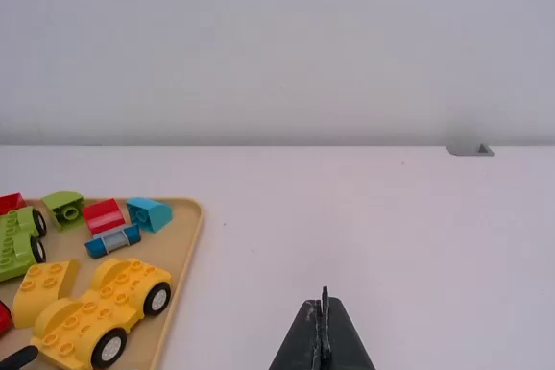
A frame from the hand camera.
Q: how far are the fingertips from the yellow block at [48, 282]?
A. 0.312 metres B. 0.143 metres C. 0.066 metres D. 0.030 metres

A

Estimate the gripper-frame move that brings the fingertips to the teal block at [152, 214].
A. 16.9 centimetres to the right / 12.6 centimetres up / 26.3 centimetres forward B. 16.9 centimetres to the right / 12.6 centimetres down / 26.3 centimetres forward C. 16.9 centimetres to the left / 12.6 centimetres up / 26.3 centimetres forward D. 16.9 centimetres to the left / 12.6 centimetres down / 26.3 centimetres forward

D

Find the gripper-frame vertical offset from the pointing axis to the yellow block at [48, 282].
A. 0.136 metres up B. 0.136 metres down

B

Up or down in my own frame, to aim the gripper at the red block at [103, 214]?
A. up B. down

B

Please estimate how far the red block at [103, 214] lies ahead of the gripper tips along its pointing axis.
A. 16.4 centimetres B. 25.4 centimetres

B

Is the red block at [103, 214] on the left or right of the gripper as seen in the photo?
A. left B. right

A

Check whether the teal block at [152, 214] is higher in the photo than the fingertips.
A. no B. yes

B

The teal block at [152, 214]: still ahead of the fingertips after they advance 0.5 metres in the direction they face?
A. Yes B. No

B

